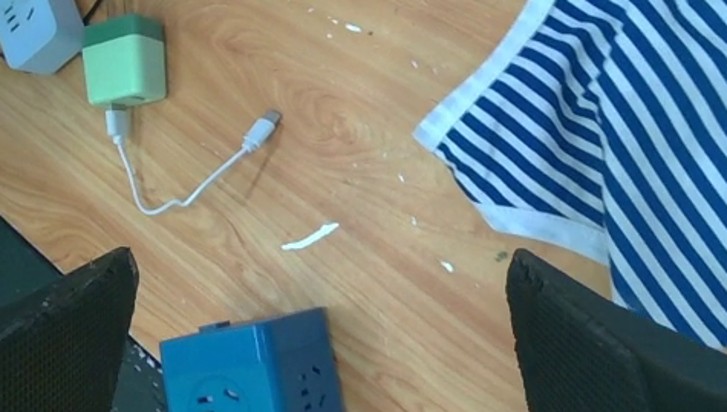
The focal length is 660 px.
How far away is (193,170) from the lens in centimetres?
36.3

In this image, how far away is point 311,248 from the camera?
1.094ft

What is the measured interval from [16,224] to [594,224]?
34.7 cm

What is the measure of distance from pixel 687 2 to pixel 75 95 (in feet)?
1.100

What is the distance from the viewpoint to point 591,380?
3.91 inches

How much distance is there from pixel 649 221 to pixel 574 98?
0.188 feet

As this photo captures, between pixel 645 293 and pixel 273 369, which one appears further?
pixel 273 369

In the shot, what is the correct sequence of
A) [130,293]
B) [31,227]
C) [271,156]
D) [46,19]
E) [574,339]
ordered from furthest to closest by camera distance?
[31,227] > [46,19] > [271,156] > [130,293] > [574,339]

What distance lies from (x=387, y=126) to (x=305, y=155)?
1.84 inches

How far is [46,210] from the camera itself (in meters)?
0.405

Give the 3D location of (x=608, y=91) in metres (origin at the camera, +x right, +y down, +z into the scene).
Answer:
(0.097, -0.046, 0.262)

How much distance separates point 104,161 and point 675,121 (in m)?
0.305

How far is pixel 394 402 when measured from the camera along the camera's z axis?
31.6 cm

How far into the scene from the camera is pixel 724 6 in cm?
25.0

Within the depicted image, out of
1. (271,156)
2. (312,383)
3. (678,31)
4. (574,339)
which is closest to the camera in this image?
(574,339)

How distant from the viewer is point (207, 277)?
0.357 meters

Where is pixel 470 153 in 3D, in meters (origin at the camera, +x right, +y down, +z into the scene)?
(0.046, -0.023, 0.285)

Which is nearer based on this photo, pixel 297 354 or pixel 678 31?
pixel 678 31

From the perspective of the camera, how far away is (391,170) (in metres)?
0.318

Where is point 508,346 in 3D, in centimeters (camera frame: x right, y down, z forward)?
(6.4, 6.2, 29.5)

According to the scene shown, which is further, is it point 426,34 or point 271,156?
point 271,156

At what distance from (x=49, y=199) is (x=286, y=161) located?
0.556 ft

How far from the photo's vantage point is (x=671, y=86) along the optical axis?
0.254 meters
